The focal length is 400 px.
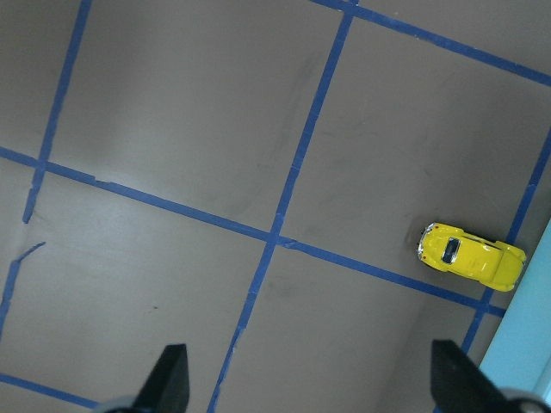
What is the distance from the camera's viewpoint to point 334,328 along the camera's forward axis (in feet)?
1.409

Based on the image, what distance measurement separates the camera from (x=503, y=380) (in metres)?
0.393

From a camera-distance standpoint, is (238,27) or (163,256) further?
(163,256)

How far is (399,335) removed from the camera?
0.432 metres

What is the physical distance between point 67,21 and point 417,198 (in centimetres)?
38.9

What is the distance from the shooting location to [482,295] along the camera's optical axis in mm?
428

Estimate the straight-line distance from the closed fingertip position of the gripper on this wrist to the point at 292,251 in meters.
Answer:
0.258

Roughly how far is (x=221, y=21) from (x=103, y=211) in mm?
224

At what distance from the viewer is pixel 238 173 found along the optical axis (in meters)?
0.405

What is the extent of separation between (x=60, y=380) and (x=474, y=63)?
548 millimetres

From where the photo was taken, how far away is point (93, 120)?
1.301ft

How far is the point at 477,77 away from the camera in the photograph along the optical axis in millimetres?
394

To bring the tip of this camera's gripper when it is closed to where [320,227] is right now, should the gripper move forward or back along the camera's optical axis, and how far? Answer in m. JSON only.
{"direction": "forward", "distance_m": 0.254}

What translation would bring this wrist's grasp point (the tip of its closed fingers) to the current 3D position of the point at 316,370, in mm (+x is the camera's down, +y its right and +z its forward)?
(123, 28, 277)

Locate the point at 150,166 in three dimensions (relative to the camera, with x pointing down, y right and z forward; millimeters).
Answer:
(-38, -132, 403)

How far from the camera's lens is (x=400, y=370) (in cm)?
43.7

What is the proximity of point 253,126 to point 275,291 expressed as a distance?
174 millimetres

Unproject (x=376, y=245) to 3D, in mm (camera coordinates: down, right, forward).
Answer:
(44, 101, 418)

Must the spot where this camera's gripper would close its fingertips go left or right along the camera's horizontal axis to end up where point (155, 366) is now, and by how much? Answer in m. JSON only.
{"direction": "left", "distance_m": 0.051}

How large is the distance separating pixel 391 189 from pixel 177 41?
0.847 ft

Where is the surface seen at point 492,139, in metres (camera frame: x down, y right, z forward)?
(-0.065, 0.215, 0.403)

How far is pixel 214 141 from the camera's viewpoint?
0.400m

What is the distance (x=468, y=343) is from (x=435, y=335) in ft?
0.128
